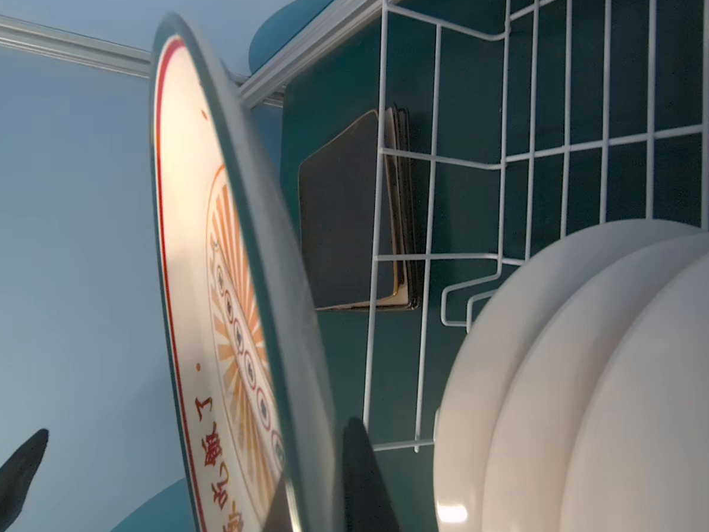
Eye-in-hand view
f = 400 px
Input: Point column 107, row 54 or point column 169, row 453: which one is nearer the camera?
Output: point column 107, row 54
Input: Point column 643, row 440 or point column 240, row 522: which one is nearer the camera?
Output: point column 643, row 440
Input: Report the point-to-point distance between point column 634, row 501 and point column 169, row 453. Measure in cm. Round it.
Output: about 80 cm
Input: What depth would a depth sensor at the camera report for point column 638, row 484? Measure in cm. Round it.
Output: about 13 cm
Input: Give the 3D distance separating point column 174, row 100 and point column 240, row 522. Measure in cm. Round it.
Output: about 15 cm
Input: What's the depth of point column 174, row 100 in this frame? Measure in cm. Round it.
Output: about 14 cm
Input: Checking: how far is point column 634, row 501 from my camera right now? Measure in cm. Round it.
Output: about 13 cm
